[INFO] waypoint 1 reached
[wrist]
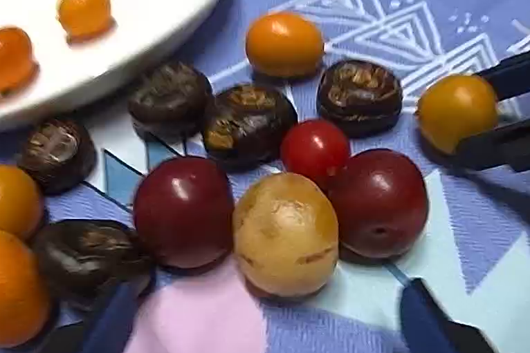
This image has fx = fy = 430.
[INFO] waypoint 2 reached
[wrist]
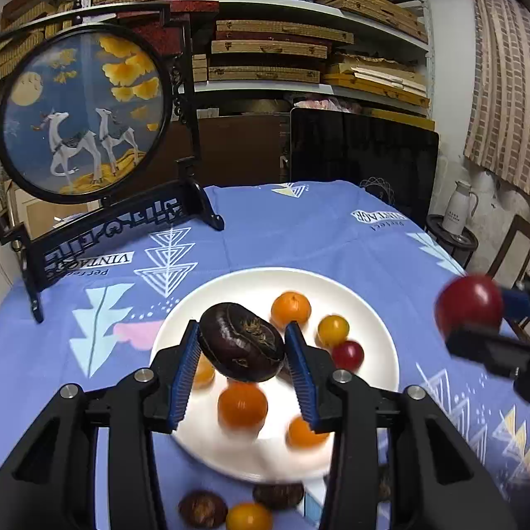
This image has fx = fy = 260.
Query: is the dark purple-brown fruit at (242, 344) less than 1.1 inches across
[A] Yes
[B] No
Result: B
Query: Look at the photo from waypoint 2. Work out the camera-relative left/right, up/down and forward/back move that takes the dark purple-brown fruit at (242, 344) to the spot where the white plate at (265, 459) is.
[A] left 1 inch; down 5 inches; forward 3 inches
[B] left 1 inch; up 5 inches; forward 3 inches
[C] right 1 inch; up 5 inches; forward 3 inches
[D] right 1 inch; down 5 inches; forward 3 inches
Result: D
